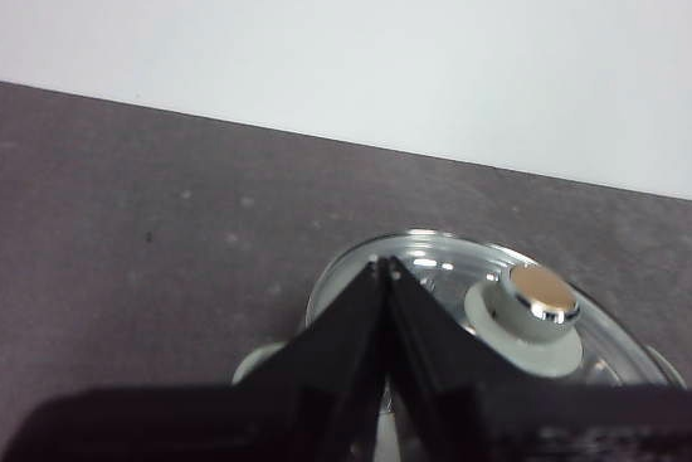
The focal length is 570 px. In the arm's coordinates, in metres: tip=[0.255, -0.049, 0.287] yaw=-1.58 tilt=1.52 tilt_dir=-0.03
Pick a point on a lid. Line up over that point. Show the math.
Lid: at (476, 292)
Spot straight below the gripper: below the picture
Error right in the picture ≈ 0.090 m
Error up in the picture ≈ 0.162 m
Picture right, in the arm's axes = (cos(yaw), sin(yaw)) = (cos(-1.58), sin(-1.58)) = (-0.009, -1.000)
Picture up, in the arm's axes = (-sin(yaw), cos(yaw)) = (1.000, -0.009)
Move = error right * picture right + error up * picture up = 0.090 * (-0.009, -1.000) + 0.162 * (1.000, -0.009) = (0.161, -0.091) m
New position = tip + move = (0.255, -0.049) + (0.161, -0.091) = (0.416, -0.140) m
Distance to move = sqrt(0.161^2 + (-0.091)^2) = 0.185 m
Lined up before moving (within 0.02 m)? 0.185 >= 0.02, so no
